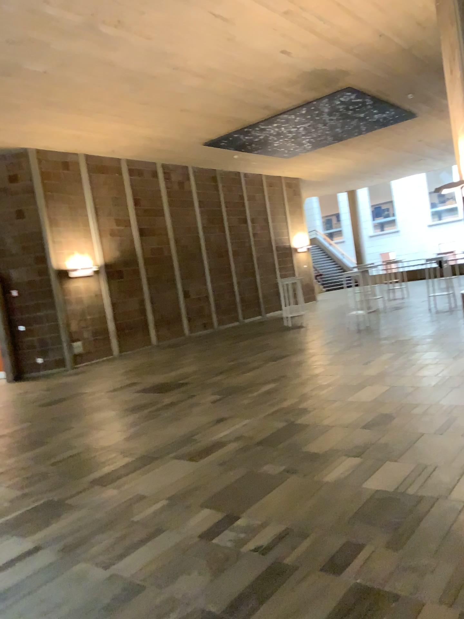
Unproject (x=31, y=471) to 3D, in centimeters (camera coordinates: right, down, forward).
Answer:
(-178, 145, 454)

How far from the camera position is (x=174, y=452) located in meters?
4.47

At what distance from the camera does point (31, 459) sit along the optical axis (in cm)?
484

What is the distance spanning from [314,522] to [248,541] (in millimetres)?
390

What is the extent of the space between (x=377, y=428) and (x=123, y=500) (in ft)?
6.96

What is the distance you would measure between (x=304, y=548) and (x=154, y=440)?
2.47 m

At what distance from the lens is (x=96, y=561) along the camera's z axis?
284 centimetres

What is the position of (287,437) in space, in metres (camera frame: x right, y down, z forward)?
(0.47, 1.12, 4.41)

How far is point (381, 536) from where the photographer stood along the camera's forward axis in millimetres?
2654

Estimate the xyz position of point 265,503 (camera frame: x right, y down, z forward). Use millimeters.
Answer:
(209, 1238, 3254)

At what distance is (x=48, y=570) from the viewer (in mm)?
2826

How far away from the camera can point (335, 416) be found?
15.7 ft

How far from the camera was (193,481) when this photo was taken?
379cm

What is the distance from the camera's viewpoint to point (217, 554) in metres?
2.74

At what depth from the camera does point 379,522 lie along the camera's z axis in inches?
110
